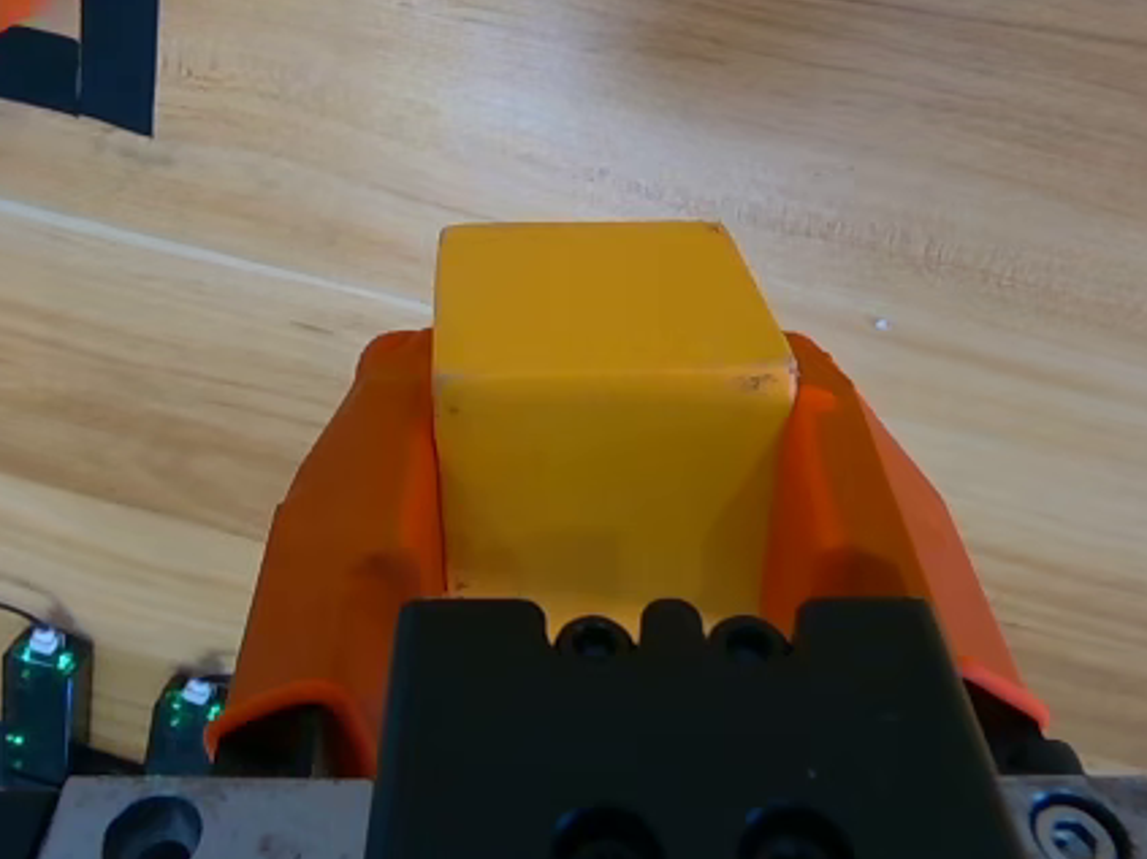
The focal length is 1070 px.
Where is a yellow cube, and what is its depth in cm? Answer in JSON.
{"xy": [614, 356], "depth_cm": 12.1}
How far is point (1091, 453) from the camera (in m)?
0.265
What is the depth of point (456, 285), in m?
0.132
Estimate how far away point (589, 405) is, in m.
0.119
